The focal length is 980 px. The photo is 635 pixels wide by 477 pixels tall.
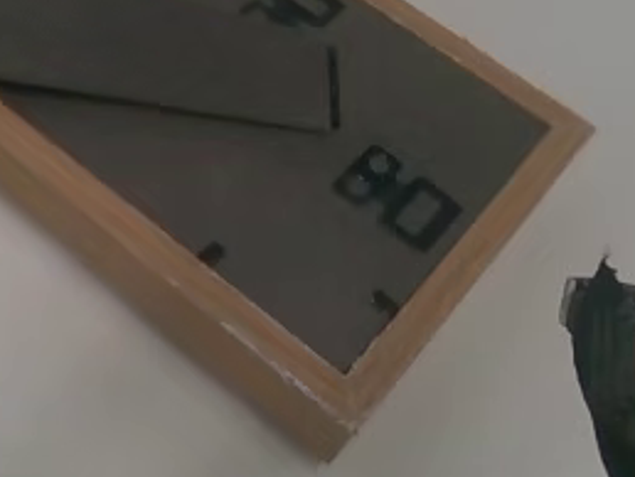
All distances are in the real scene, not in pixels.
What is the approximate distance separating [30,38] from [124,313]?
0.07 metres

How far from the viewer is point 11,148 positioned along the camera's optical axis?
0.21m

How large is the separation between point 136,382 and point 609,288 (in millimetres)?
138

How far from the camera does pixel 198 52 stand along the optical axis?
9.35 inches

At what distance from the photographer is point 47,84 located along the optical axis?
22.0 cm

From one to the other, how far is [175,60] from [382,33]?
0.191ft

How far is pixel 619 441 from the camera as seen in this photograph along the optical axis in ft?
0.31

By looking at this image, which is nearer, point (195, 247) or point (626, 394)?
point (626, 394)

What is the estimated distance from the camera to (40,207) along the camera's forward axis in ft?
0.72

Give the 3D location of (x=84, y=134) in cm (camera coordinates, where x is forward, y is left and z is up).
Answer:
(21.8, 5.3, 2.4)

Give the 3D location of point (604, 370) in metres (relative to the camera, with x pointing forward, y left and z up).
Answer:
(0.099, -0.027, -0.013)

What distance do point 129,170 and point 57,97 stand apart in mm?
26

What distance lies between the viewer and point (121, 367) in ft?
0.71

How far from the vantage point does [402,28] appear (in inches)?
10.35

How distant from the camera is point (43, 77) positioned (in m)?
0.22

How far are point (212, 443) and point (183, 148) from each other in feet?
0.22

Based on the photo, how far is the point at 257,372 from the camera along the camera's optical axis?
0.680 ft

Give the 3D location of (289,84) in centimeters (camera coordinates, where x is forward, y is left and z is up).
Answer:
(24.0, 0.7, 3.8)

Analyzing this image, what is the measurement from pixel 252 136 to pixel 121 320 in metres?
0.05

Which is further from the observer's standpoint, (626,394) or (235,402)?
(235,402)
